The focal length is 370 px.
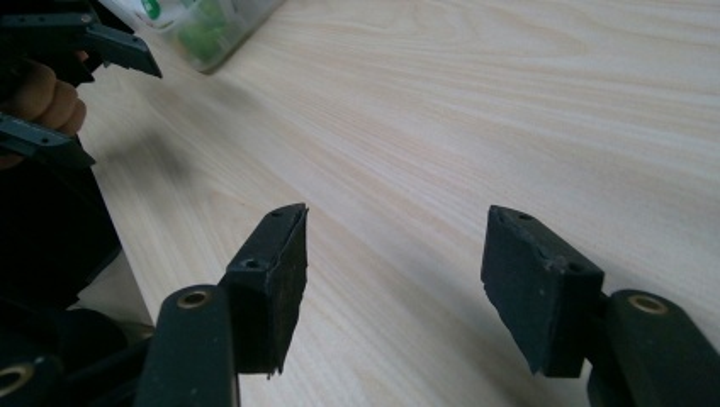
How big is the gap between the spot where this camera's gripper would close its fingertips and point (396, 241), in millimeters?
48

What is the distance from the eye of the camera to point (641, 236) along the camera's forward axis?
0.388 feet

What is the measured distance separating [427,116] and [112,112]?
0.379 meters

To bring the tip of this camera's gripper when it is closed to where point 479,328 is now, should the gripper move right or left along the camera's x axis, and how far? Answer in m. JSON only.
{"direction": "right", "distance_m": 0.033}

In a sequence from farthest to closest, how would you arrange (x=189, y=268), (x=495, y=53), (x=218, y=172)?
(x=218, y=172) > (x=189, y=268) > (x=495, y=53)

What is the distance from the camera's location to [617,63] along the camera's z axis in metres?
0.153

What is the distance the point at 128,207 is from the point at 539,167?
283 mm

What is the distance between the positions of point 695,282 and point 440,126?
0.367ft

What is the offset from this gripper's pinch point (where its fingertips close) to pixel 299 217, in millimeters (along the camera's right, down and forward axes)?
(-24, -5, -17)

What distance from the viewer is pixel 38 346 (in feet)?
0.935

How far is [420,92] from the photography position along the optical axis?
7.85 inches

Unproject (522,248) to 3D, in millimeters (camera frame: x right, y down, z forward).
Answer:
(36, 10, 81)

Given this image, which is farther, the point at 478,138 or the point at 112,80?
the point at 112,80

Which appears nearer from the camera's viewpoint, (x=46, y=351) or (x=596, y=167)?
(x=596, y=167)

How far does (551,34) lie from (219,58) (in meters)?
0.272

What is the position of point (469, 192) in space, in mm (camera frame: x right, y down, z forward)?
(47, -5, 155)

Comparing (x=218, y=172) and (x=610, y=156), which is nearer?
(x=610, y=156)

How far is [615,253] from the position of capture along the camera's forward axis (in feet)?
0.391

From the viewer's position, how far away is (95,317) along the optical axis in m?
0.350

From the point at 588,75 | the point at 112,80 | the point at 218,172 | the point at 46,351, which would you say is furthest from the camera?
the point at 112,80

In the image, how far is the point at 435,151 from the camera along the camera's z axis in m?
0.174

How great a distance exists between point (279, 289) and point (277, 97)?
21.5cm

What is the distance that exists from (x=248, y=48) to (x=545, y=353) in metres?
0.337

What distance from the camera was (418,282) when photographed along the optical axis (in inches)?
5.72

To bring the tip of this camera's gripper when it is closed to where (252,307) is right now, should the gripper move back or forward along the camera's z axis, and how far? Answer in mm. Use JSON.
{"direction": "back", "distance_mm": 41}

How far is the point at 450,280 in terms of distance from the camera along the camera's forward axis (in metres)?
0.140

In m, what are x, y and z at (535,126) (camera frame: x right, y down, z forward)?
(0.075, -0.033, 0.156)
